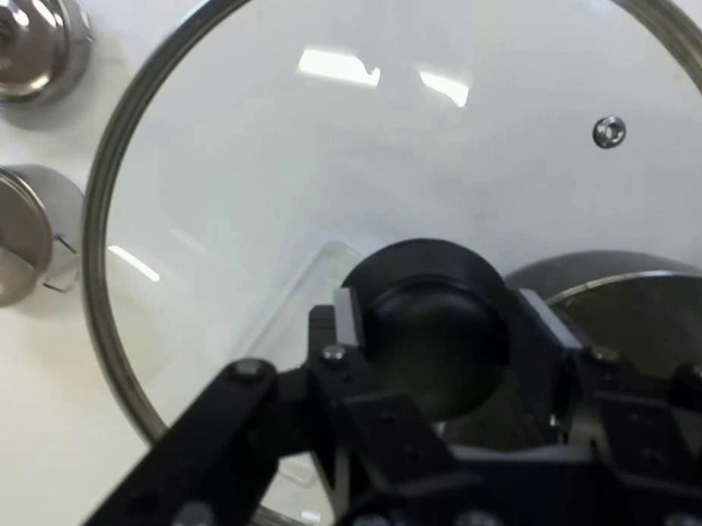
Estimate how far from the lens pixel [474, 59] is. [cm]
39.5 centimeters
Camera distance of pixel [314, 201]? [cm]
42.3 centimeters
How far into the scene is pixel [576, 462], counting from the camera? [cm]
9.9 centimeters
From the camera, how far is pixel [280, 64]? [cm]
40.2 centimeters
Please verify whether the lens is less than 22 centimeters from pixel [360, 255]. Write 1 for yes and 0 for no.
0
Depth estimate for pixel [64, 201], please. [cm]
39.1 centimeters
How far would I have to move to get from pixel [576, 462] to pixel [64, 201] in a straight line? [cm]
38.9 centimeters
